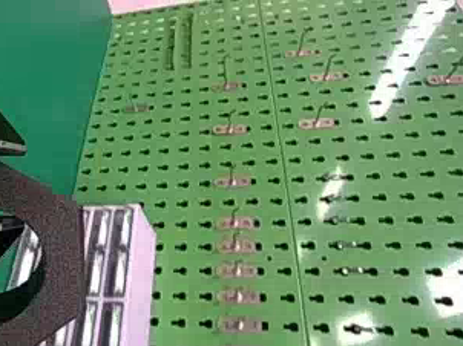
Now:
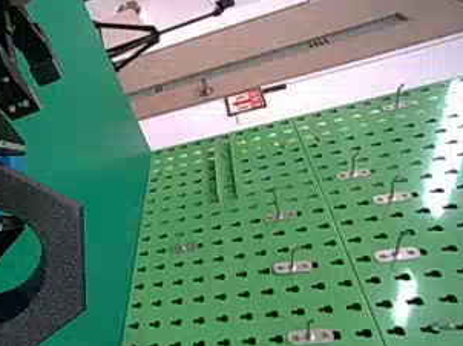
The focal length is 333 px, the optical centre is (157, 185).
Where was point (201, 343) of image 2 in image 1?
[143, 186]
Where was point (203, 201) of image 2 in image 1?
[158, 68]
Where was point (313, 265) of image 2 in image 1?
[246, 129]
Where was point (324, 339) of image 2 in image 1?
[242, 184]
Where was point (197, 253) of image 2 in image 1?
[147, 114]
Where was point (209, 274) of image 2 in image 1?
[156, 132]
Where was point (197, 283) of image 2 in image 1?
[144, 140]
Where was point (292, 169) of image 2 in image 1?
[246, 44]
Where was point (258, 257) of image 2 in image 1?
[201, 120]
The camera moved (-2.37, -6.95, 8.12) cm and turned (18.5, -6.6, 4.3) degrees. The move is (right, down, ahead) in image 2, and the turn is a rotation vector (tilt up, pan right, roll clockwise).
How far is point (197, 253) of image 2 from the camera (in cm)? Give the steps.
In image 1: (147, 114)
Lens distortion: small
With the camera's turn undone = (147, 114) rotated by (-18.5, 6.6, -4.3) degrees = (184, 222)
Disparity in y = 222 - 253 = -31 px
Pixels from centre = 222 - 185 = 37 px
Depth = (focal length * move down - pixels from centre * move ahead) / disparity = (333 * (-6.95) - 37 * 8.12) / (-31) = (-2314.35 - 300.44) / (-31) = -2614.79 / (-31) = 84.3 cm
